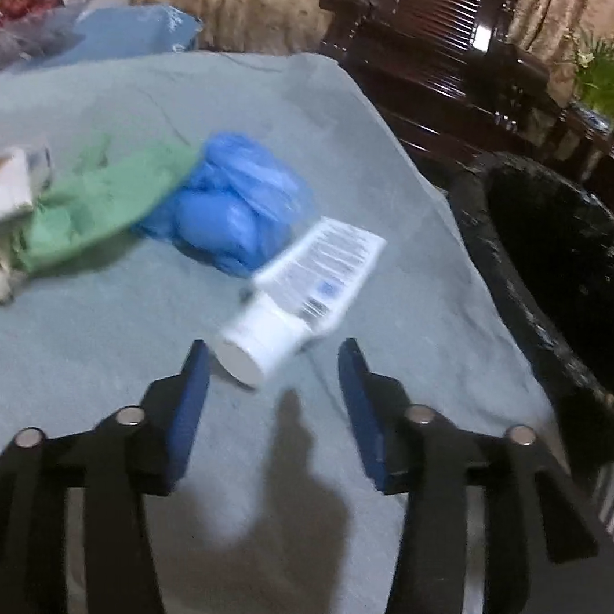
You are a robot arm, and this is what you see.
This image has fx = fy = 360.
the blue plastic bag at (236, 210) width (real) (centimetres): 6.6
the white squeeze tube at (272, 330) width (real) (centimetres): 4.9
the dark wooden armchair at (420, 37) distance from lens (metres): 1.317
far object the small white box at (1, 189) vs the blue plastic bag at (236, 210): blue plastic bag
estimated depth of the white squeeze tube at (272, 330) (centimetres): 14.3
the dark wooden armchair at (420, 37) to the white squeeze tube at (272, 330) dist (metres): 1.708
